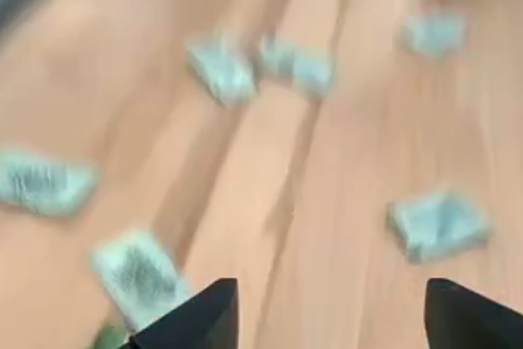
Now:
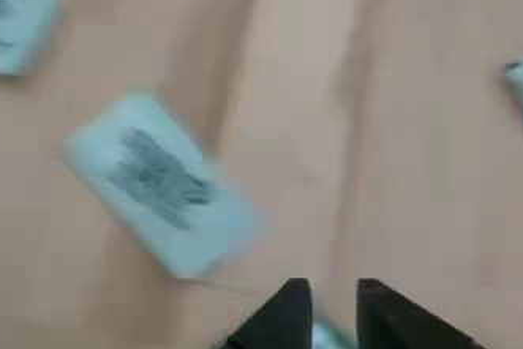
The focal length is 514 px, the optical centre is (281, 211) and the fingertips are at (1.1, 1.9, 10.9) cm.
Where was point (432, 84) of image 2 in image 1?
[334, 223]
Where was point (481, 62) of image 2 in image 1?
[369, 210]
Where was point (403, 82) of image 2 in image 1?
[314, 221]
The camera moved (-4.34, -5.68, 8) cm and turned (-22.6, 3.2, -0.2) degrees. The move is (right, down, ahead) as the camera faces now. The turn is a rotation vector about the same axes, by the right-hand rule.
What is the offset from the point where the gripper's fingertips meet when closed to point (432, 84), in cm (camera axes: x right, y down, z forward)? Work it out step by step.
Match in image 1: (334, 223)
Lens distortion: small
Corrected for the turn = (334, 223) rotated by (22.6, -3.2, 0.2) degrees = (308, 12)
Disparity in x = 308 - 432 = -124 px
Pixels from centre = 308 - 281 = 27 px
Depth = (focal length * move right - pixels from centre * move ahead) / disparity = (514 * (-4.34) - 27 * 8) / (-124) = (-2230.76 - 216) / (-124) = -2446.76 / (-124) = 19.7 cm
Right of the camera = (x - centre x) * depth / focal length = (432 - 281) * 19.7 / 514 = 5.8 cm
Down from the camera = (y - centre y) * depth / focal length = (84 - 211) * 19.7 / 514 = -4.9 cm
Offset = (right, down, depth) - fingertips = (5.8, -4.9, 19.7) - (1.1, 1.9, 10.9) = (4.7, -6.8, 8.8) cm
Is that point where the fingertips would close? no
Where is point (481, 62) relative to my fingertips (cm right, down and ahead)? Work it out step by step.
Match in image 1: (369, 210)
Lens distortion: small
Corrected for the turn = (369, 210) rotated by (22.6, -3.2, 0.2) degrees = (346, -3)
Disparity in x = 346 - 481 = -135 px
Pixels from centre = 346 - 281 = 65 px
Depth = (focal length * move right - pixels from centre * move ahead) / disparity = (514 * (-4.34) - 65 * 8) / (-135) = (-2230.76 - 520) / (-135) = -2750.76 / (-135) = 20.4 cm
Right of the camera = (x - centre x) * depth / focal length = (481 - 281) * 20.4 / 514 = 7.9 cm
Down from the camera = (y - centre y) * depth / focal length = (62 - 211) * 20.4 / 514 = -5.9 cm
Offset = (right, down, depth) - fingertips = (7.9, -5.9, 20.4) - (1.1, 1.9, 10.9) = (6.8, -7.8, 9.5) cm
Is that point where the fingertips would close? no
